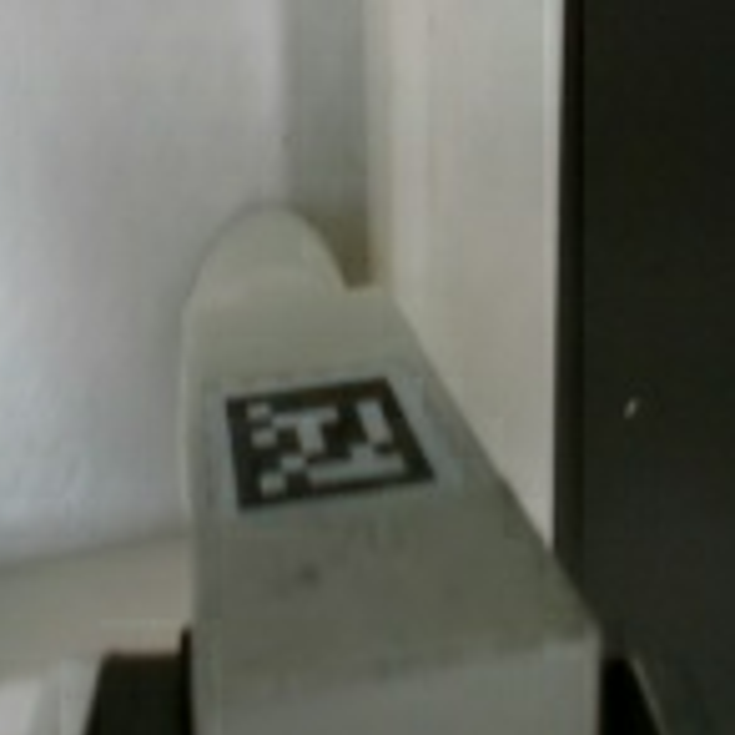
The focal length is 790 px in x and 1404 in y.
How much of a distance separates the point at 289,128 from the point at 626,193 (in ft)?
0.224

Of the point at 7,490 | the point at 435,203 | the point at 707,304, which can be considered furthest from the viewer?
the point at 707,304

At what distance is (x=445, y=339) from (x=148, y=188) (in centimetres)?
5.7

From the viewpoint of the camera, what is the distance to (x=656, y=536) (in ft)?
0.581

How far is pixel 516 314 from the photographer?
0.433 feet

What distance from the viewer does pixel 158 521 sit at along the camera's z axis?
0.505 ft

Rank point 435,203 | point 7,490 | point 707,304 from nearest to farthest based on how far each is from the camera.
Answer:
1. point 435,203
2. point 7,490
3. point 707,304

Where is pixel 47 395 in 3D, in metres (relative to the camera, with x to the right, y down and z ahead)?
(-0.060, 0.003, 0.146)

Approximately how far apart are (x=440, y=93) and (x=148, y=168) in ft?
0.180

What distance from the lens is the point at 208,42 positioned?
140mm

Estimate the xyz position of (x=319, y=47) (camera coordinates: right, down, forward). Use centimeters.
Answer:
(-0.9, -3.3, 14.4)

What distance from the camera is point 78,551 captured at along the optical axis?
152mm

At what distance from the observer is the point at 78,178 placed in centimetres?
14.0

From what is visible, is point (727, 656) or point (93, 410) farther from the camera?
point (727, 656)

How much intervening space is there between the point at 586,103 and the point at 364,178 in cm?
4.5

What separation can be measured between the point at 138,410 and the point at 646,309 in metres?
0.103

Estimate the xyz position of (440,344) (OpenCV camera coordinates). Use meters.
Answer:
(0.012, -0.002, 0.131)

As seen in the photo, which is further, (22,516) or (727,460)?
(727,460)

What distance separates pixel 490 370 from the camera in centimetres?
13.3

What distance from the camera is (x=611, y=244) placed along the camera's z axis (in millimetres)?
164

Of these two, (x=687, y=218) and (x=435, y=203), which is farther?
(x=687, y=218)

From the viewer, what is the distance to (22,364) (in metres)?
0.144

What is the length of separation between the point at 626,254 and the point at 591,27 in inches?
1.07
